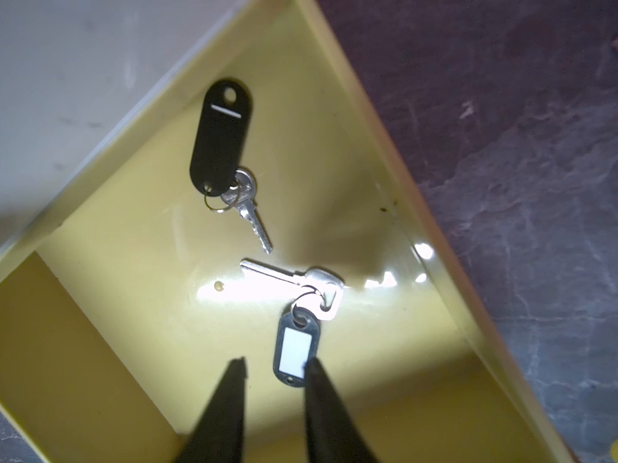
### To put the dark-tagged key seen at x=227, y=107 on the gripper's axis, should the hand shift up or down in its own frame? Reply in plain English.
In the end effector's frame, pointing straight at the dark-tagged key seen at x=227, y=107 requires the gripper to move up.

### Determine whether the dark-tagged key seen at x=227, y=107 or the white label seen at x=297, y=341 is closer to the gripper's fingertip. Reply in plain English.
Comparing the dark-tagged key seen at x=227, y=107 with the white label seen at x=297, y=341, the fingertips are nearer to the white label.

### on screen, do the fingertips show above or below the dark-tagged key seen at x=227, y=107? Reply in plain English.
The fingertips appear below the dark-tagged key seen at x=227, y=107 in the 2D image.

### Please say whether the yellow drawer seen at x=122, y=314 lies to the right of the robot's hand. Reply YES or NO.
NO

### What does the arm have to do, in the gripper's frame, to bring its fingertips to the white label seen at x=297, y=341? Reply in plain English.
The TCP reaches the white label seen at x=297, y=341 after a tool-frame translation of 0.014 m right, 0.032 m down and 0.041 m forward.

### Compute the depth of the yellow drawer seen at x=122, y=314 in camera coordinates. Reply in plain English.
The yellow drawer seen at x=122, y=314 appears at a camera distance of 0.166 m.

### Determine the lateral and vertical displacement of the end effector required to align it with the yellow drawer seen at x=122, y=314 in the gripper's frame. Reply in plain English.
The alignment correction needed for the yellow drawer seen at x=122, y=314 in the gripper's own frame is 0.096 m left and 0.033 m down.

